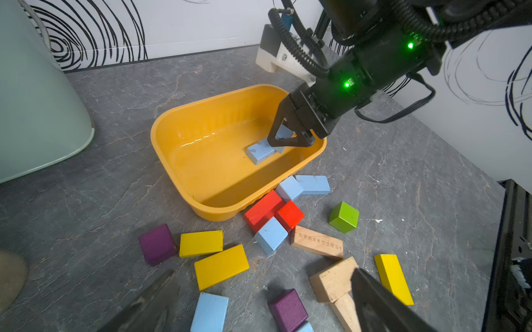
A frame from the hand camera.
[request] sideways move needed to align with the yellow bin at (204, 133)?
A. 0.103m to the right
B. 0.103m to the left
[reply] B
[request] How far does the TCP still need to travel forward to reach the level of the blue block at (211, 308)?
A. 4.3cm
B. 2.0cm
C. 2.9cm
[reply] A
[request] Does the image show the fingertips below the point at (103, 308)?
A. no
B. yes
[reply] A
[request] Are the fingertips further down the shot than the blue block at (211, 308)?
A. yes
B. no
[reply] B
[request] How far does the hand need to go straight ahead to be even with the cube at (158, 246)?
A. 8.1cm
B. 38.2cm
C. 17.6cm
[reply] A
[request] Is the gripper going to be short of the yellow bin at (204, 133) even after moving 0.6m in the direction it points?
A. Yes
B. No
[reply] B
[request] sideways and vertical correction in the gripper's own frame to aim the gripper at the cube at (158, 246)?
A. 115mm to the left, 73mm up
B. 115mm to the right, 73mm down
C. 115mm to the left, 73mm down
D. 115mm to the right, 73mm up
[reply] C
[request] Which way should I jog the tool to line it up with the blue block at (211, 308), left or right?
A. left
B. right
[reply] A
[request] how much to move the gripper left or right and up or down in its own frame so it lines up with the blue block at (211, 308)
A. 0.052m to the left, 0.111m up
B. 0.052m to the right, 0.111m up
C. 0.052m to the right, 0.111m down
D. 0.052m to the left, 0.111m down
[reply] D
